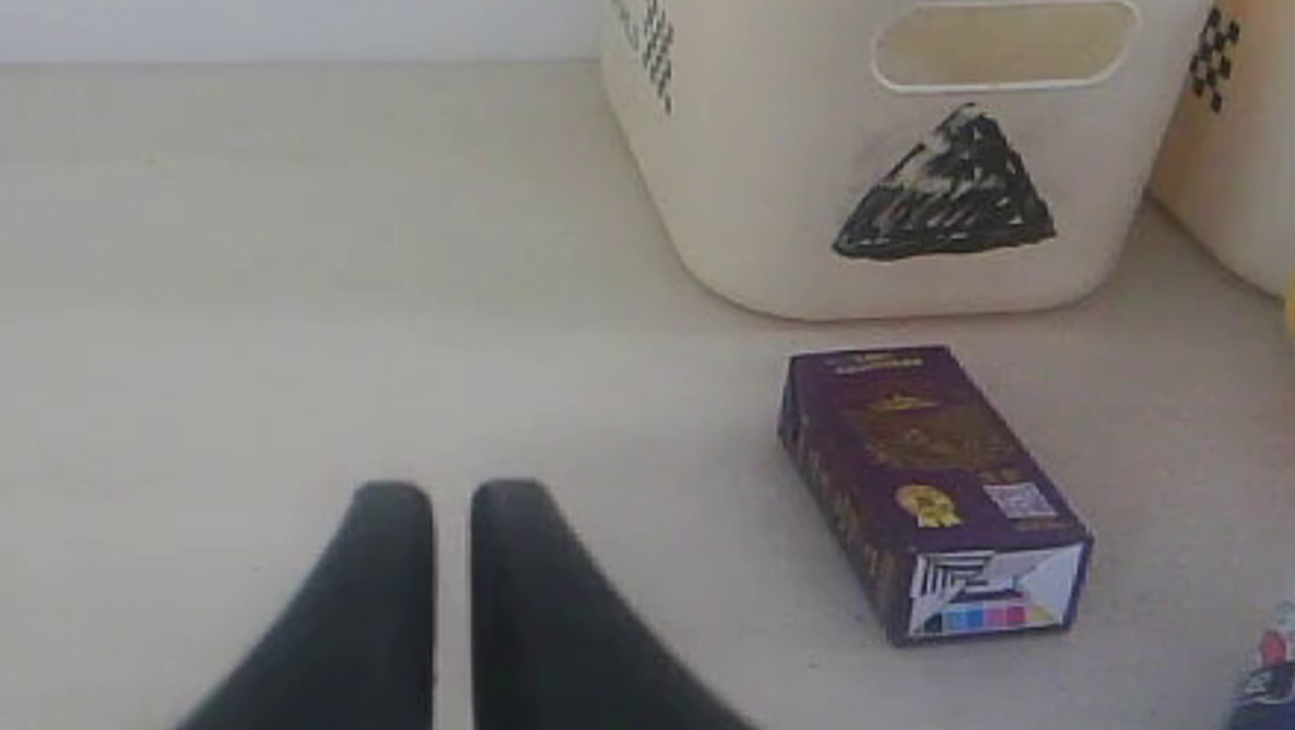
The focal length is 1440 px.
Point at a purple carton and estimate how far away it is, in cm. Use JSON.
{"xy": [966, 543], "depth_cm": 35.3}
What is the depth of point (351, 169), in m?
0.588
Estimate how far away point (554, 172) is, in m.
0.592
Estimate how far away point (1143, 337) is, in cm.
49.5
